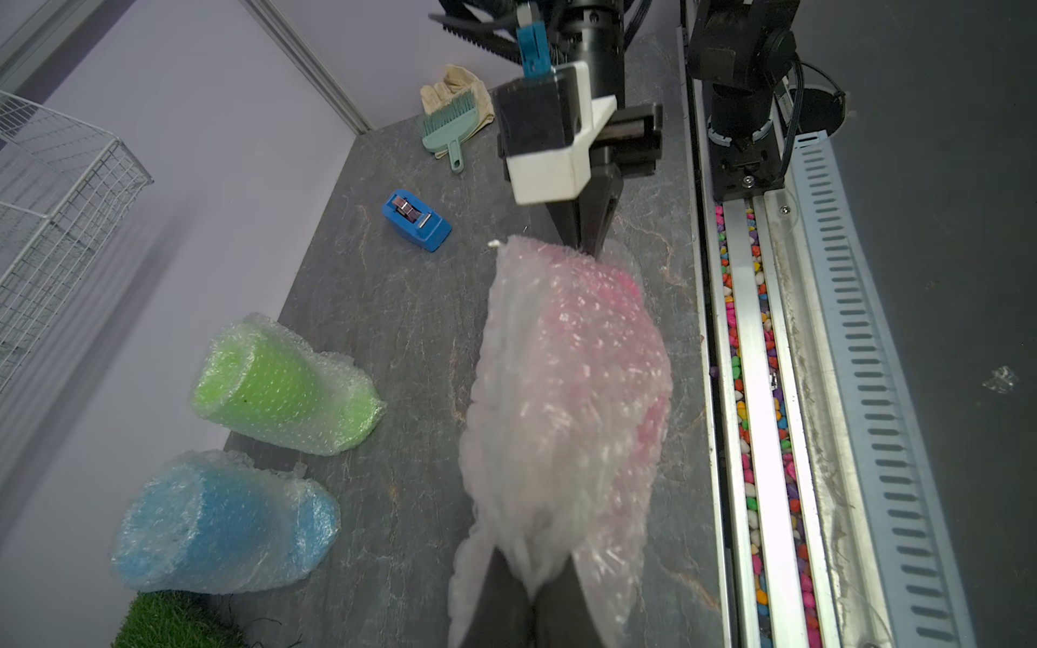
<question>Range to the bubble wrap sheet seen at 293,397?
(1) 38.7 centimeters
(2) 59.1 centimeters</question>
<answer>1</answer>
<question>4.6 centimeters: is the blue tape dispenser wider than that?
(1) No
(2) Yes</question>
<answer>2</answer>
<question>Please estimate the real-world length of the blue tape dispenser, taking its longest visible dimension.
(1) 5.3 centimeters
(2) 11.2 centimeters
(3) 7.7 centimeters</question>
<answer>2</answer>
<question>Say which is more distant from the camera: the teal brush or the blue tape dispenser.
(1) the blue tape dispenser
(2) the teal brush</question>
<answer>2</answer>
